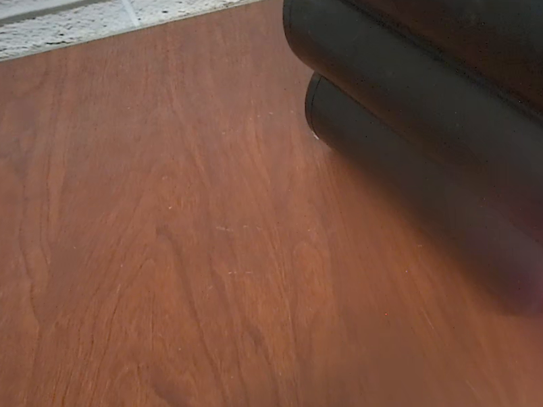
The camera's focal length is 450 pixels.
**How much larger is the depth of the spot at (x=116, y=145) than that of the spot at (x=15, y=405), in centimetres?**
11.6 cm.

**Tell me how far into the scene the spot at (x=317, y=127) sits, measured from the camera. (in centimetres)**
31.3 cm.

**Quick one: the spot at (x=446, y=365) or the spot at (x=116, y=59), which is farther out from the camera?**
The spot at (x=116, y=59).

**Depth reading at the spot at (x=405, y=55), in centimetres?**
20.1 cm.

